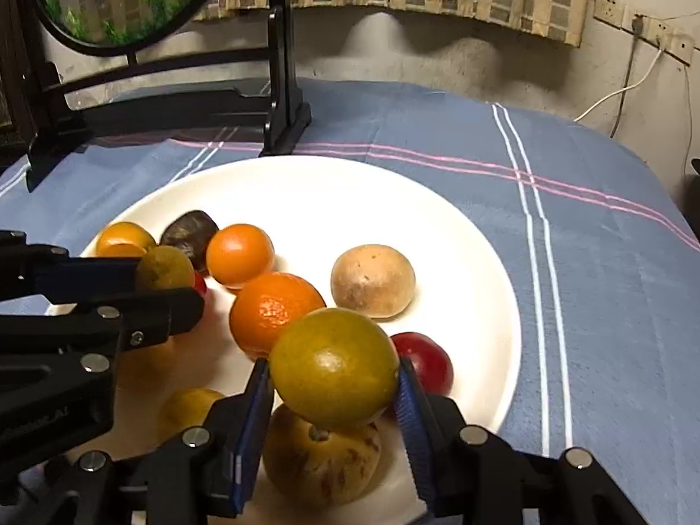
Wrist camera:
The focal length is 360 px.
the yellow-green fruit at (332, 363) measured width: 39mm
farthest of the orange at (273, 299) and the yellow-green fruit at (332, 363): the orange
